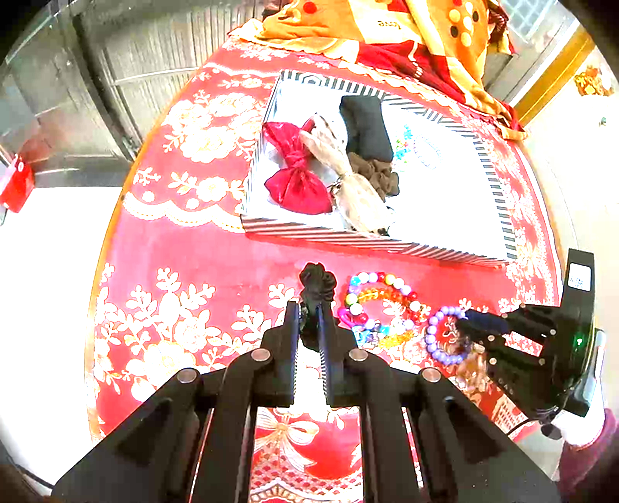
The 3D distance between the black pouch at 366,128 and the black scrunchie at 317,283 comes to 20 cm.
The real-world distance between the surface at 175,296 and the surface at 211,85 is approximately 29 cm.
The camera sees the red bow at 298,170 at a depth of 21 cm.
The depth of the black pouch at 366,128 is 24 cm.
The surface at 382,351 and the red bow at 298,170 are 18 cm apart.
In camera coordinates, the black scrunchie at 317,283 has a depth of 13 cm.
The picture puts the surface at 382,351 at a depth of 20 cm.
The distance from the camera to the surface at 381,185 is 23 cm.
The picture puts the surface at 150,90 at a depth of 64 cm.
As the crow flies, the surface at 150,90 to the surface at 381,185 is 102 cm.
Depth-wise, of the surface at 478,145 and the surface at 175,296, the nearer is the surface at 175,296.
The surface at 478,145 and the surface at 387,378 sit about 40 cm from each other.
